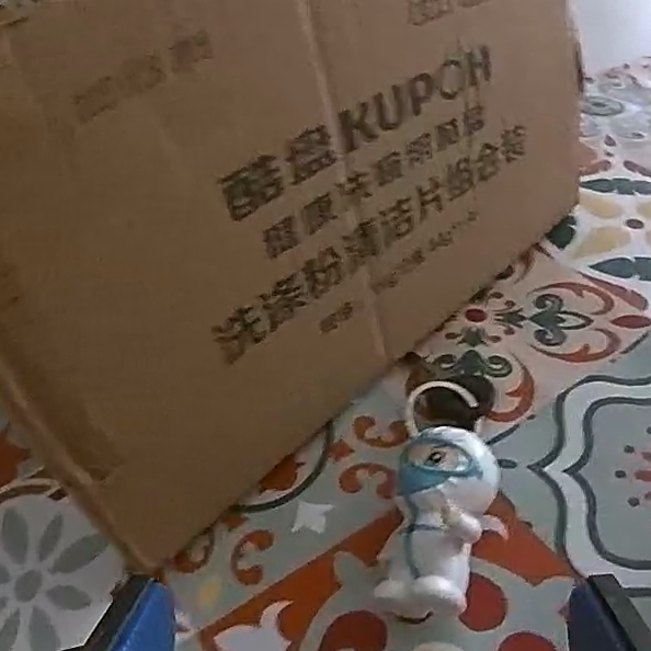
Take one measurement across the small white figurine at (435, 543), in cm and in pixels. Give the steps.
Real size ≈ 5.0 cm
Edges: (421, 620), (457, 427)
Size in pixels = √((457 - 421)² + (620 - 427)²) = 196 px
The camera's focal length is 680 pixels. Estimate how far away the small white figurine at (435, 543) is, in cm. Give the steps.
Depth = focal length × real size / size in pixels = 680 × 5.0 / 196 = 17.3 cm
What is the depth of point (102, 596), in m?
0.192
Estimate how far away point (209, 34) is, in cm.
12.5
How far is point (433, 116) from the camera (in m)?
0.185
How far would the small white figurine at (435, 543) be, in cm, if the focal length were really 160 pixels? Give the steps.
Depth = focal length × real size / size in pixels = 160 × 5.0 / 196 = 4.1 cm
